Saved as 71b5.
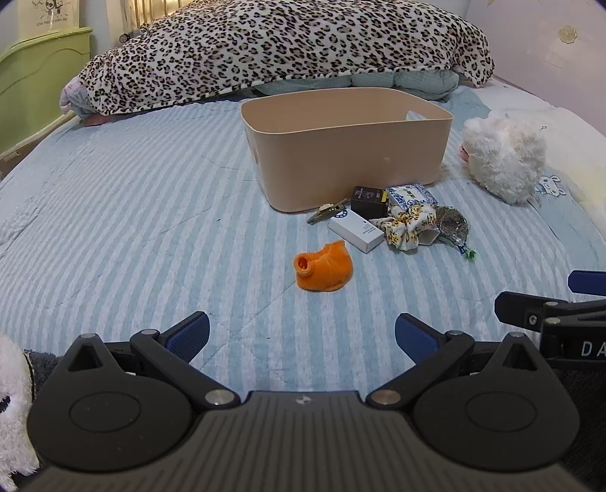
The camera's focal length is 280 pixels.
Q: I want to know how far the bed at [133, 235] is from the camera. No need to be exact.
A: 0.33 m
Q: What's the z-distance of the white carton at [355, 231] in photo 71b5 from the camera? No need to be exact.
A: 0.31 m
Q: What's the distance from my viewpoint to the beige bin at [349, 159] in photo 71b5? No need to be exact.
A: 0.32 m
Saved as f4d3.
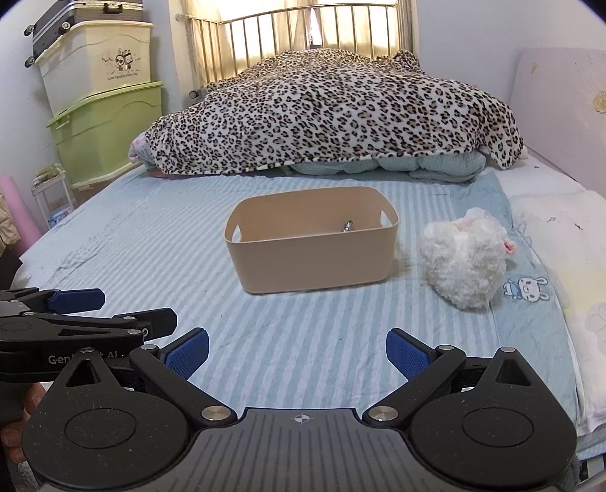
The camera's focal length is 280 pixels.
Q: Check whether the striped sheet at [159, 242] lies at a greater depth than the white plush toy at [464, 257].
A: yes
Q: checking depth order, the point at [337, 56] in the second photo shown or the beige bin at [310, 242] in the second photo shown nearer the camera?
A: the beige bin at [310, 242] in the second photo shown
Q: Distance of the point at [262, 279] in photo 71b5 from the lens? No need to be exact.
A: 0.28 m
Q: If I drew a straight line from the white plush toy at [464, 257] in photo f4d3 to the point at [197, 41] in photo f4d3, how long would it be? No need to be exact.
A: 2.06 m
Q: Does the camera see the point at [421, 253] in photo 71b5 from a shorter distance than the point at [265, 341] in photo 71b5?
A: no
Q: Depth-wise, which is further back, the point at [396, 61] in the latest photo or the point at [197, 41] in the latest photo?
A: the point at [197, 41] in the latest photo
